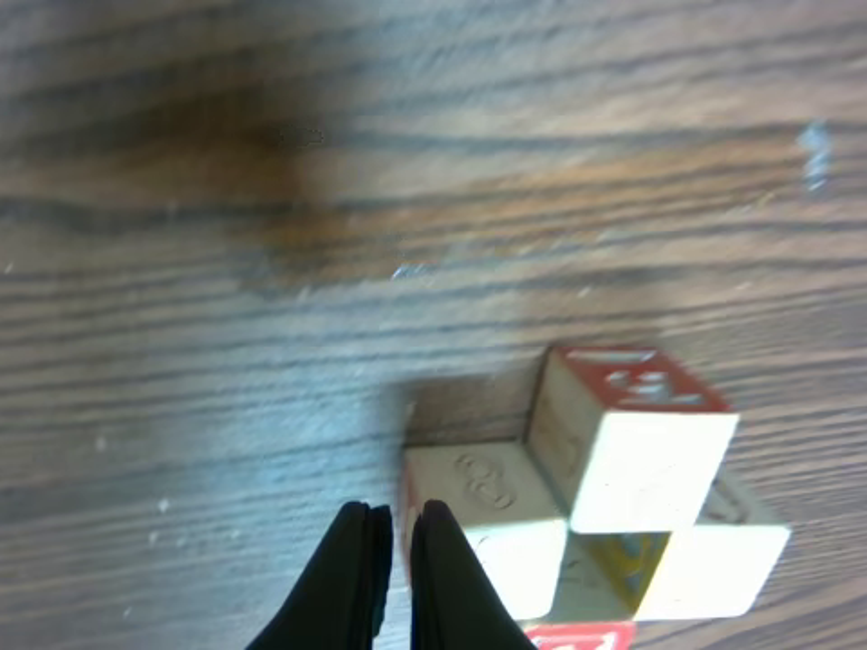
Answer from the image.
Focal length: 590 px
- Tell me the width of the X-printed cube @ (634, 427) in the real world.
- 4.3cm
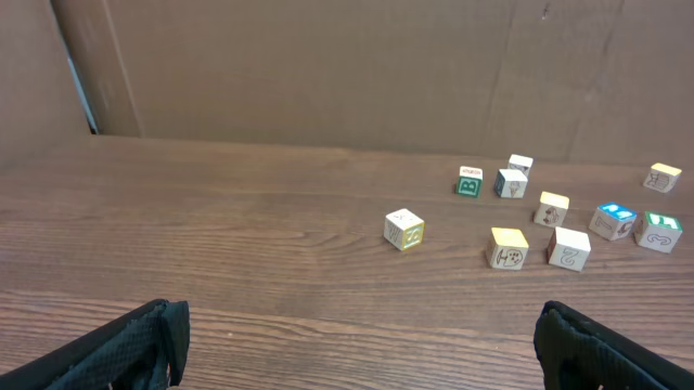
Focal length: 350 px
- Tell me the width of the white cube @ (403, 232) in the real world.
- 4.7cm
